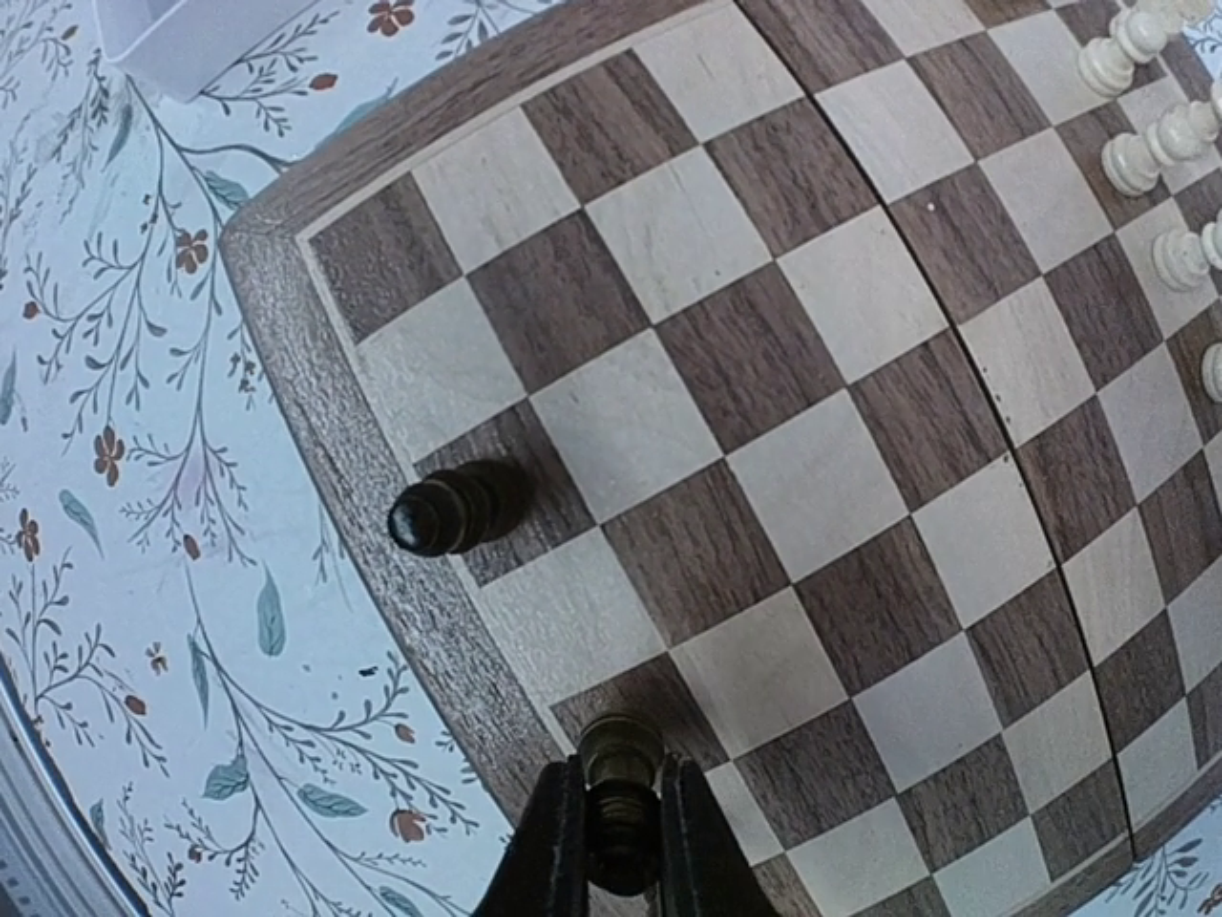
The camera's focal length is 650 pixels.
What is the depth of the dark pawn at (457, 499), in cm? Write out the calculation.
Actual span ≈ 1.4 cm
Edge pixels: (450, 470), (471, 549)
Span in pixels = √((471 - 450)² + (549 - 470)²) = 82 px
Depth = focal length × actual span / span in pixels = 650 × 1.4 / 82 = 11.1 cm
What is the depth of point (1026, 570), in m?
0.126
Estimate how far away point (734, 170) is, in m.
0.130
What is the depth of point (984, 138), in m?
0.125
